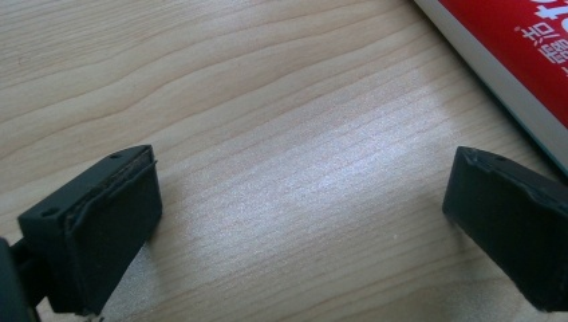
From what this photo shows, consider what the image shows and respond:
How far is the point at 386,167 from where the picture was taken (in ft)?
0.347

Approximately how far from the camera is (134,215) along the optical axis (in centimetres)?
7.4

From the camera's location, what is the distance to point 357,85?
0.118 m

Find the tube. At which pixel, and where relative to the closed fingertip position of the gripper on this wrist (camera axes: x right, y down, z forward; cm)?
[529,55], offset (7.0, -3.6, -1.8)

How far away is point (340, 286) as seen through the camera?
0.298 ft

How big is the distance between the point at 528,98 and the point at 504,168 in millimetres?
53

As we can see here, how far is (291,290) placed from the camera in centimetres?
9.0

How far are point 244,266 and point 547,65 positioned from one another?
114 mm

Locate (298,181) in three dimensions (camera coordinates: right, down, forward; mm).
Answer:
(5, 7, 103)

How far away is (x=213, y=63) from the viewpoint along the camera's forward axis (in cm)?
12.1

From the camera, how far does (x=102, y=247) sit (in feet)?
0.206

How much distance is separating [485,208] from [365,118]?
55 millimetres

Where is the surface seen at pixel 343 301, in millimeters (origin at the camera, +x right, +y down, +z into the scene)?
(18, 43, 89)

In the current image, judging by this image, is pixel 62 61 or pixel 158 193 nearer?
pixel 158 193

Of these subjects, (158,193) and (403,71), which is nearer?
(158,193)

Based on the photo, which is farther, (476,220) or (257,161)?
(257,161)

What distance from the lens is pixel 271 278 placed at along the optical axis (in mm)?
91

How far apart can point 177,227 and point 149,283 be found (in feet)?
0.061
